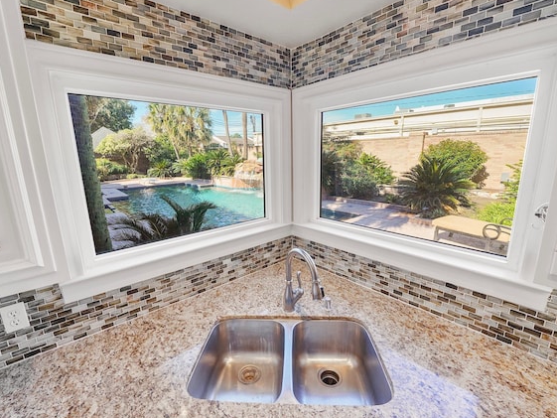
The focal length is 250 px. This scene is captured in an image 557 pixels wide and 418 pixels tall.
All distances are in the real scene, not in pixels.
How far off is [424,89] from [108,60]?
1365 mm

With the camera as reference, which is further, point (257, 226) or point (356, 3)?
point (257, 226)

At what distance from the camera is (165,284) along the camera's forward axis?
1272mm

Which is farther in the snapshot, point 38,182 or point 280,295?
point 280,295

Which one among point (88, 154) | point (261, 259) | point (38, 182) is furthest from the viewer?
point (261, 259)

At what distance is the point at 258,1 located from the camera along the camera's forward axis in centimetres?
108

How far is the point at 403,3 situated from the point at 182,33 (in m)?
1.02

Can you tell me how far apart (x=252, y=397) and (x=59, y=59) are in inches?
59.8

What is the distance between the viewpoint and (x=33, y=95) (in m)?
0.78

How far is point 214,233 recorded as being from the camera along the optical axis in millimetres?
1520

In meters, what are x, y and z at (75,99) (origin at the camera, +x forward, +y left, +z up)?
(1.02, 0.84, 0.45)

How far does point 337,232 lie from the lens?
5.09ft

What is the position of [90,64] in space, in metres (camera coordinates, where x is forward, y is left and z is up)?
(0.96, 0.73, 0.56)

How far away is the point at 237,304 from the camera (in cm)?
131

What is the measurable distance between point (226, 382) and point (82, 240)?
0.90 meters

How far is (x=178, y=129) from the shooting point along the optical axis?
1.32m

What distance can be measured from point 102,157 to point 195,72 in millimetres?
591

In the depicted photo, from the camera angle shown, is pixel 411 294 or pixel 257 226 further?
pixel 257 226

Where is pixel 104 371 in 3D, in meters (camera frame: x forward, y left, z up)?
(0.91, 0.64, -0.60)

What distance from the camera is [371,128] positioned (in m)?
1.42

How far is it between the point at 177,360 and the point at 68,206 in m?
0.76

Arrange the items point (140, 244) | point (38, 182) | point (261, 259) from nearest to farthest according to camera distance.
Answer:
point (38, 182) < point (140, 244) < point (261, 259)

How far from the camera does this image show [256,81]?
1.47 metres
